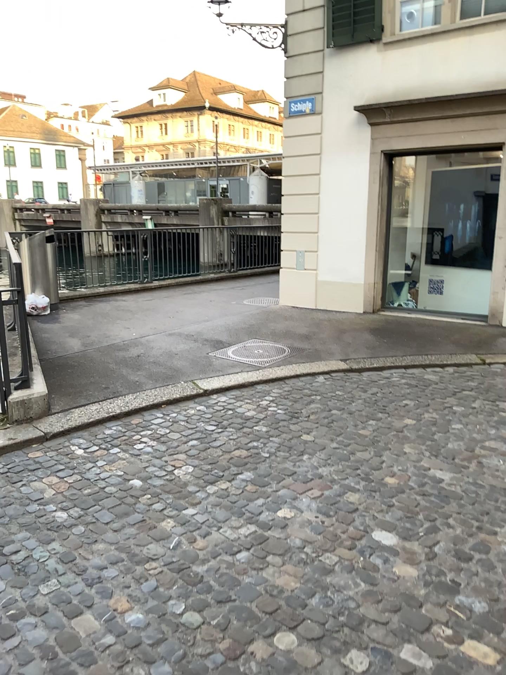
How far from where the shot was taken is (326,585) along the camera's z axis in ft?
7.70

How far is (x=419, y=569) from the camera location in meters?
2.42

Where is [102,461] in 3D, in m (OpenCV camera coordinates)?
(-0.99, 0.83, 3.69)

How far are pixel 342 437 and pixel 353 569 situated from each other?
149 centimetres

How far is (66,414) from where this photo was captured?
4508 millimetres

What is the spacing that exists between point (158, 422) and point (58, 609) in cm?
212

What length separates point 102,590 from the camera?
239 centimetres

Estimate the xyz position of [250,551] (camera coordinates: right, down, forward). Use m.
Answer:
(-0.02, 1.00, 2.62)

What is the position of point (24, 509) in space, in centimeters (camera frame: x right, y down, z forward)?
(-127, 96, 311)

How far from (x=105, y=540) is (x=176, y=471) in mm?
790

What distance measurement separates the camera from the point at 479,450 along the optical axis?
11.7ft

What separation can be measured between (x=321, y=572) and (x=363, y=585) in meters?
0.19

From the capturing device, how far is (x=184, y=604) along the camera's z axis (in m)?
2.29

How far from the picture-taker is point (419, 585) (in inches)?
91.2

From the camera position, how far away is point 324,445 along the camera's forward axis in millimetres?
3770

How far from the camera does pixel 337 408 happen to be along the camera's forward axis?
4445 millimetres
